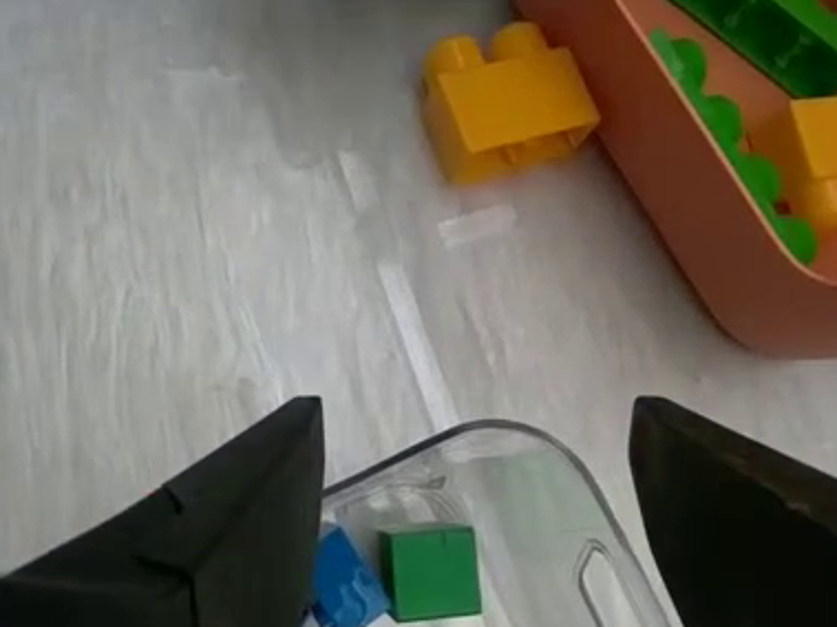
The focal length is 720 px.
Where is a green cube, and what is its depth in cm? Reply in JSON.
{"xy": [431, 572], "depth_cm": 25.4}
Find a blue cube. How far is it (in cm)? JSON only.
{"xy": [336, 579], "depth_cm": 24.5}
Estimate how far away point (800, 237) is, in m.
0.33
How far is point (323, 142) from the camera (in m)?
0.32
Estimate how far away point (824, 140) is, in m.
0.33
